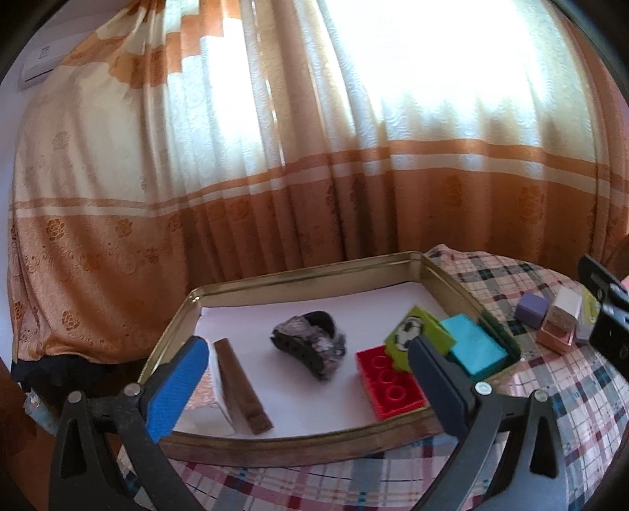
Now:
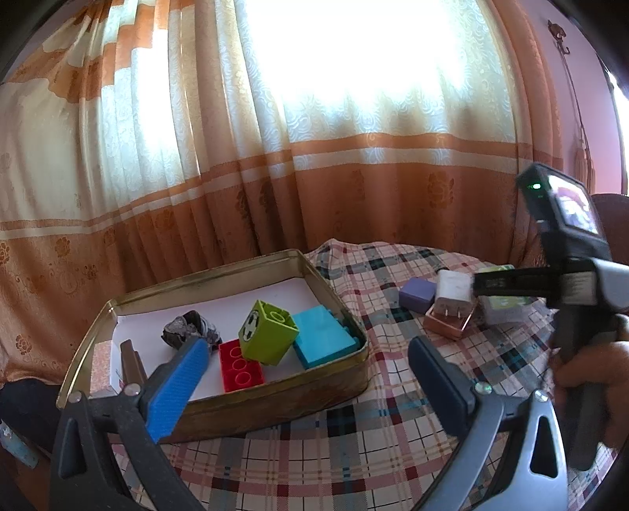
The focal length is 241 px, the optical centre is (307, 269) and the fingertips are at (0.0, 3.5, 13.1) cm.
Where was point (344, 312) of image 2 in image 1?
[492, 322]
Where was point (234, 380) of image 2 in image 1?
[385, 395]
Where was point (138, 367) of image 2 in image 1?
[241, 373]
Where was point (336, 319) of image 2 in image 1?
[483, 329]
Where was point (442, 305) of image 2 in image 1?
[556, 320]
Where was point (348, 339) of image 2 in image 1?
[500, 350]
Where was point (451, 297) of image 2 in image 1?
[567, 313]
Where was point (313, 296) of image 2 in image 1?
[436, 303]
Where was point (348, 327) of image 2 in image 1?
[496, 337]
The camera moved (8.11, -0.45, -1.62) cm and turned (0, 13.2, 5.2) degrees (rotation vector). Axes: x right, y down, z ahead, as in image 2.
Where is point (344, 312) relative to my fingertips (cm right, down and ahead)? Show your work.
In image 1: (492, 322)
Lens distortion: too large to triangulate
Estimated depth ~ 19.5 cm
Right of the camera ~ 3.1 cm
Down from the camera ~ 3.6 cm
Offset = (right, down, depth) - fingertips = (3.1, 3.6, 19.5) - (0.0, 3.5, 13.1) = (3.1, 0.1, 6.4) cm
Between the fingers? no
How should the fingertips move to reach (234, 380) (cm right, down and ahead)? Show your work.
In image 1: (385, 395)
Lens distortion: too large to triangulate
Estimated depth ~ 16.5 cm
Right of the camera ~ -5.6 cm
Down from the camera ~ 8.5 cm
Offset = (right, down, depth) - fingertips = (-5.6, 8.5, 16.5) - (0.0, 3.5, 13.1) = (-5.6, 5.0, 3.4) cm
Between the fingers? no
